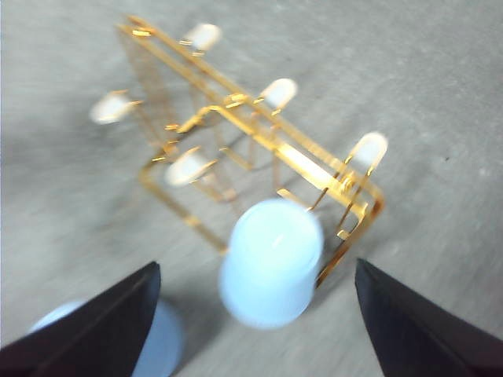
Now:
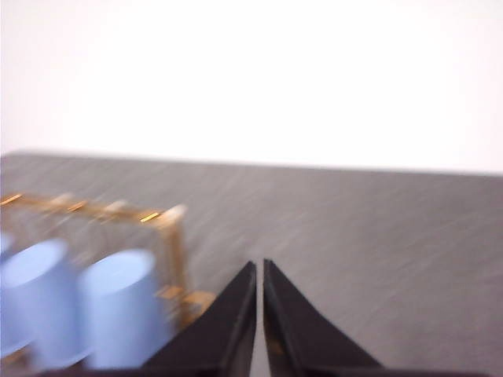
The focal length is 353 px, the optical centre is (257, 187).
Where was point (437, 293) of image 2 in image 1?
out of view
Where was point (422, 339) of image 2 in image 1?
out of view
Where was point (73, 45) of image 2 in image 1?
out of view
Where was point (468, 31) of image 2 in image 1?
out of view
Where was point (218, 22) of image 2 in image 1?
out of view
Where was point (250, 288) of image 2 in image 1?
on the gripper
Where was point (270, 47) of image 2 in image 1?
out of view
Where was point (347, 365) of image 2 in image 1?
on the gripper
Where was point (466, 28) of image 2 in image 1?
out of view
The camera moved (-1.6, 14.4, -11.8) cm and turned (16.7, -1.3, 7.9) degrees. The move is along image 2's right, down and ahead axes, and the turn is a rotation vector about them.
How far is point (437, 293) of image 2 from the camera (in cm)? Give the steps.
Same point in image 1: out of view, so can't triangulate
Depth by eye ≈ 37.6 cm
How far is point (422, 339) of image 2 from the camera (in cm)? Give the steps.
Same point in image 1: out of view, so can't triangulate
Depth by eye ≈ 33.6 cm
